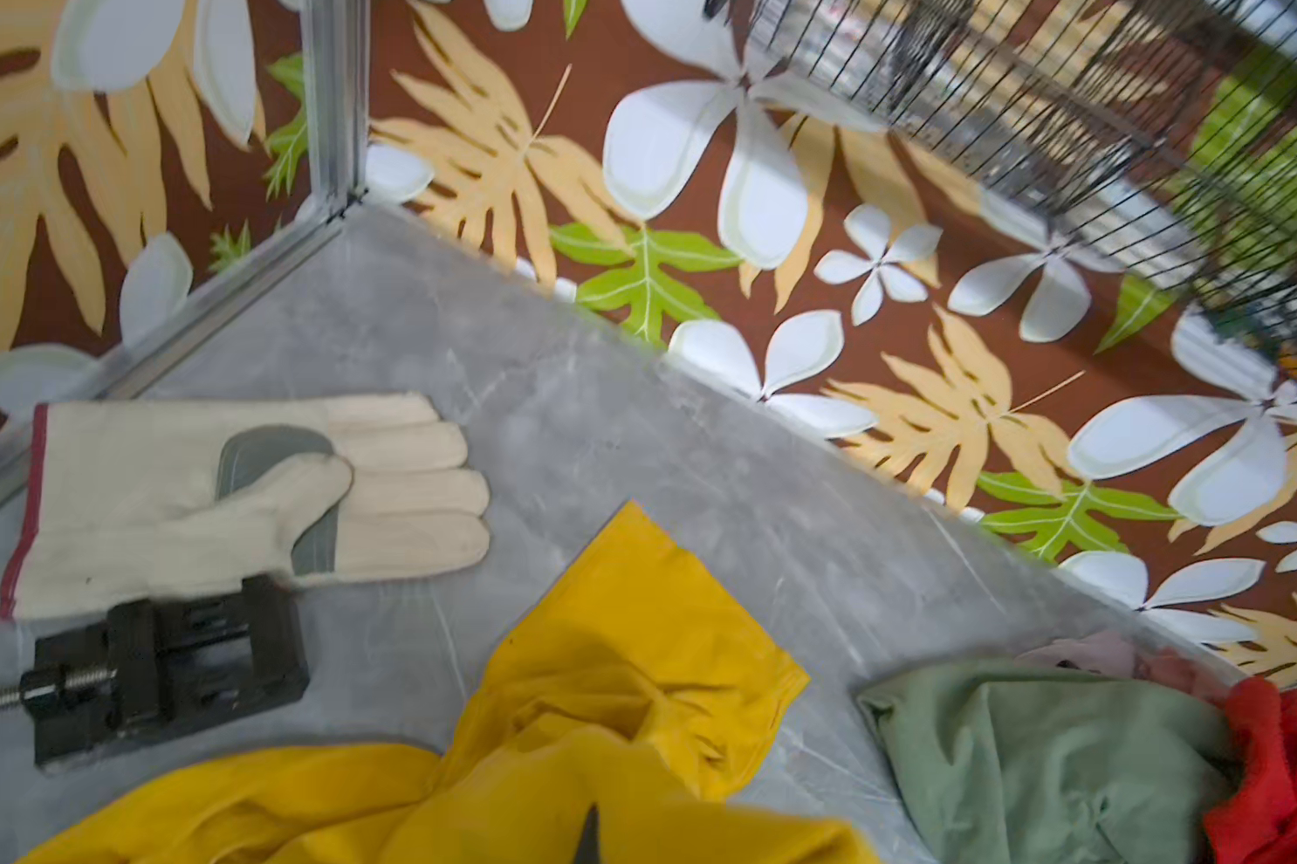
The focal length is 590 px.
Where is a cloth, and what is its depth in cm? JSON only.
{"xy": [1061, 773], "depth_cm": 38.8}
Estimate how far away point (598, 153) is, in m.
0.515
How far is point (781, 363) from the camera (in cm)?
60.3
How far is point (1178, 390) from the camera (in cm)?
50.9
